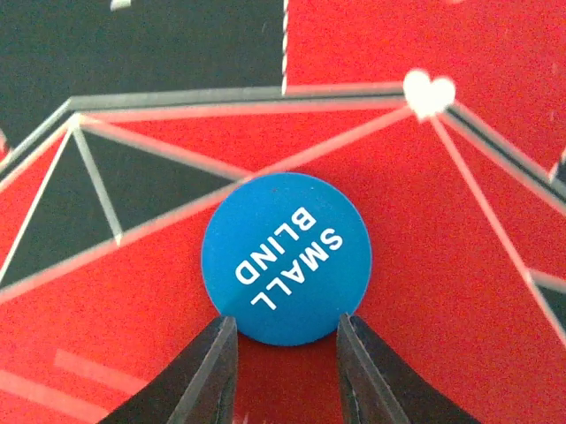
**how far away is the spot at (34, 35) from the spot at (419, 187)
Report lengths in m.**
0.135

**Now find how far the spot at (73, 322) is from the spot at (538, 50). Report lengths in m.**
0.168

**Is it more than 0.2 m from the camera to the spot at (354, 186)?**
No.

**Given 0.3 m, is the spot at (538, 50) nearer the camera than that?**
Yes.

